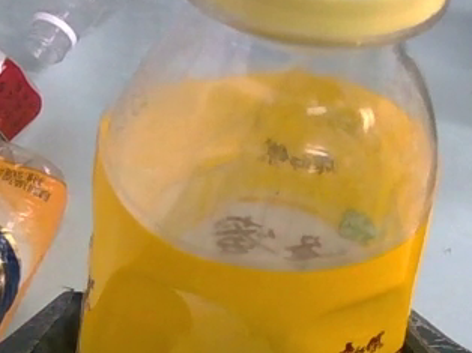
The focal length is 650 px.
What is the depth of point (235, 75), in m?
0.088
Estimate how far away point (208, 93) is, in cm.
9.0
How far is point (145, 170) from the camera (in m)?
0.093
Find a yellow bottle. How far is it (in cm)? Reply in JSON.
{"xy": [265, 162], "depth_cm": 9.0}
